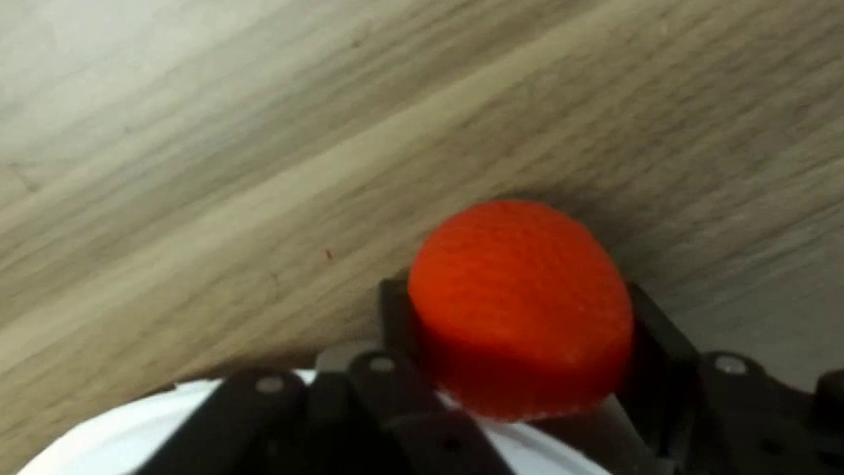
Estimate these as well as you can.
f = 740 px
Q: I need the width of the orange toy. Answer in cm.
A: Around 4.1 cm, I'd say.
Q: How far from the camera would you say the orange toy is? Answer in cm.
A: I'd say 14.0 cm.
